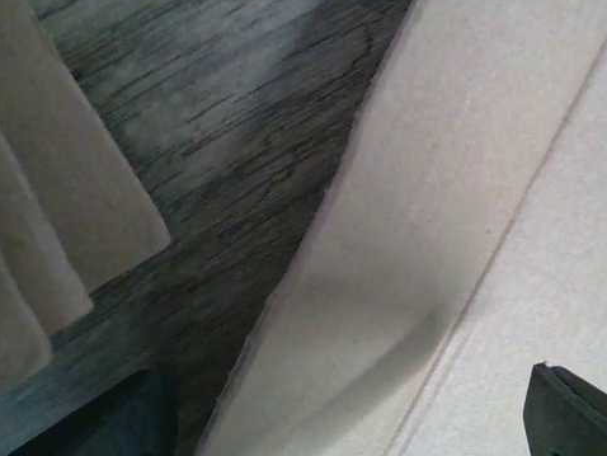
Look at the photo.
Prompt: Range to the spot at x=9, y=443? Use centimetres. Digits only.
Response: 9.8

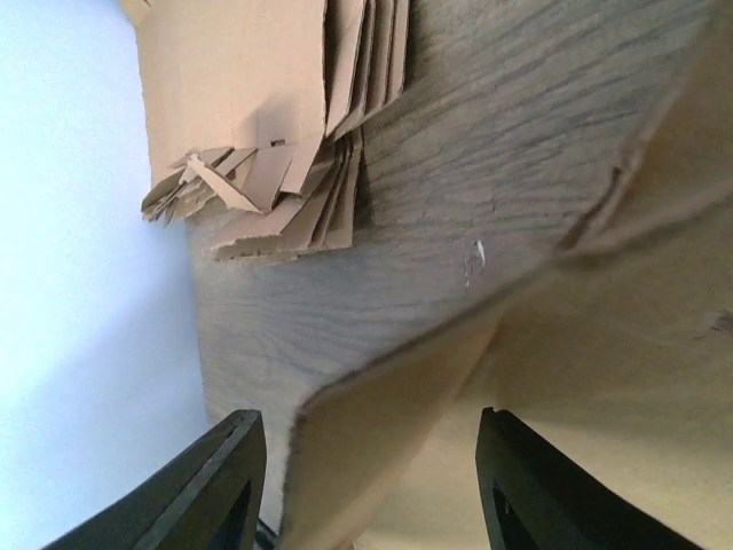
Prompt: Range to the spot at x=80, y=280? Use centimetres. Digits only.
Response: 59.3

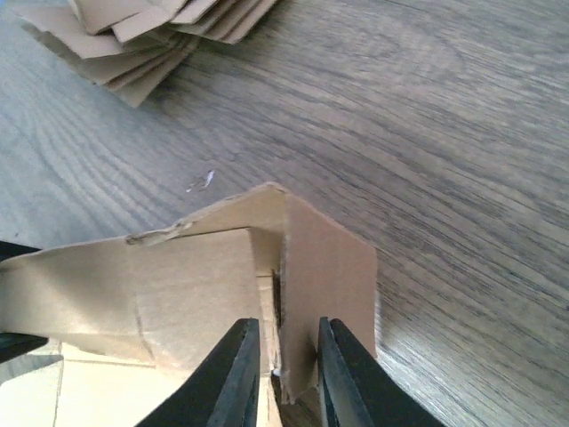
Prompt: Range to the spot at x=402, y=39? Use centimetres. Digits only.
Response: 18.2

